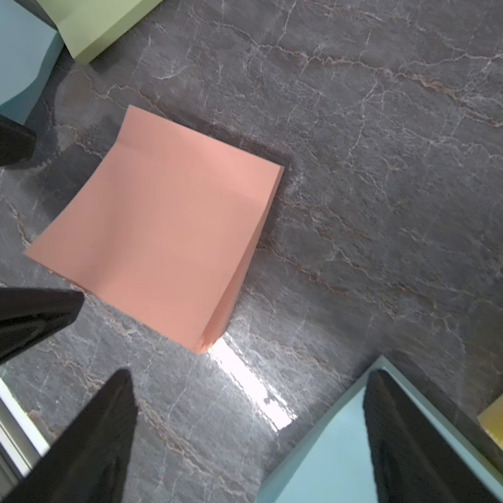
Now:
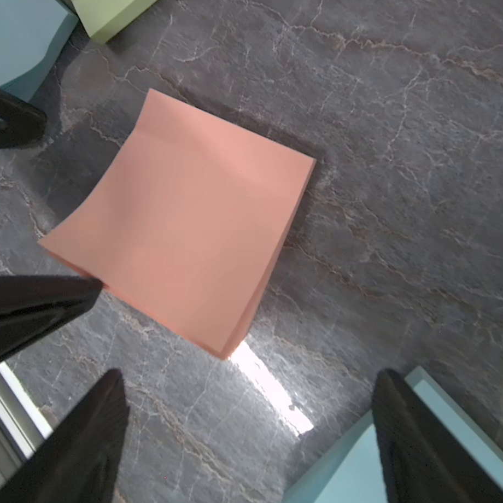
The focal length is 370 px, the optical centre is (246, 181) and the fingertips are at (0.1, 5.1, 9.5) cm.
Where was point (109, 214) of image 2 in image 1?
[94, 223]
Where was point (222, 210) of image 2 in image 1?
[198, 216]
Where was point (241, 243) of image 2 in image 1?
[217, 246]
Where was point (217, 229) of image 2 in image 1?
[194, 234]
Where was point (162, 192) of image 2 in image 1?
[142, 201]
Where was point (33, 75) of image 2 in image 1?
[25, 98]
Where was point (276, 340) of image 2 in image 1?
[252, 337]
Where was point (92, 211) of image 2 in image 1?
[76, 220]
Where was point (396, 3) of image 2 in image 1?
[352, 23]
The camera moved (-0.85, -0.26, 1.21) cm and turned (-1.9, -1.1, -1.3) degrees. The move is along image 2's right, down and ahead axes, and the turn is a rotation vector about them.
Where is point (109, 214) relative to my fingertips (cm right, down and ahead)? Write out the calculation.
Same point in image 1: (94, 223)
Lens distortion: small
Without the rotation = (94, 223) rotated by (1.9, 1.1, 1.3) degrees = (102, 207)
Parallax in x = 102 − 109 = -7 px, too small to triangulate
Estimated depth ≈ 15.8 cm
Right of the camera = (x − centre x) × depth ÷ focal length = (109 − 246) × 15.8 ÷ 370 = -5.9 cm
Down from the camera = (y − centre y) × depth ÷ focal length = (214 − 181) × 15.8 ÷ 370 = 1.4 cm
Offset = (right, down, depth) − fingertips = (-5.9, 1.4, 15.8) − (0.1, 5.1, 9.5) = (-6.0, -3.7, 6.3) cm
Between the fingers? no
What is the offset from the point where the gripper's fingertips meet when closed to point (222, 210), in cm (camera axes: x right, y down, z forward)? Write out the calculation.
Same point in image 1: (198, 216)
Lens distortion: small
Without the rotation = (198, 216) rotated by (1.9, 1.1, 1.3) degrees = (205, 203)
Parallax in x = 205 − 222 = -17 px
Pixels from centre = 205 − 246 = -41 px
Depth = (focal length × move right − pixels from centre × move ahead) ÷ parallax = (370 × (-0.85) − (-41) × 1.21) ÷ (-17) = (-314.5 − (-49.61)) ÷ (-17) = -264.89 ÷ (-17) = 15.6 cm
Right of the camera = (x − centre x) × depth ÷ focal length = (222 − 246) × 15.6 ÷ 370 = -1.0 cm
Down from the camera = (y − centre y) × depth ÷ focal length = (210 − 181) × 15.6 ÷ 370 = 1.2 cm
Offset = (right, down, depth) − fingertips = (-1.0, 1.2, 15.6) − (0.1, 5.1, 9.5) = (-1.1, -3.9, 6.1) cm
Between the fingers? no
